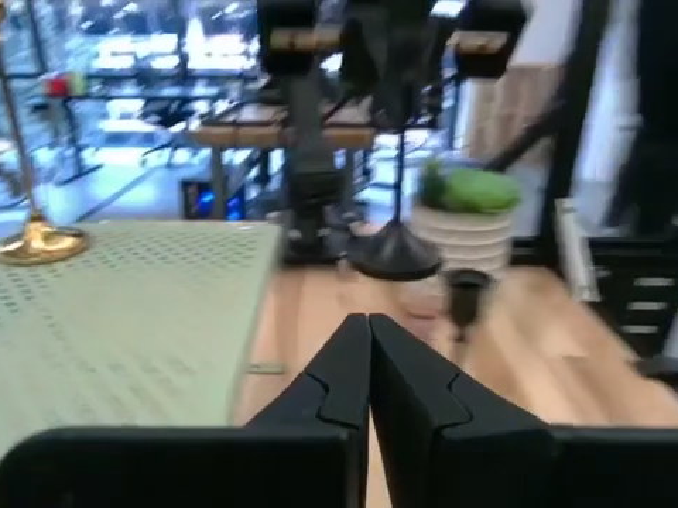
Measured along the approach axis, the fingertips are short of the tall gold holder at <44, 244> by 23.6 centimeters.
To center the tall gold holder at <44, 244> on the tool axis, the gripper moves 23.0 centimeters left and 5.4 centimeters down.
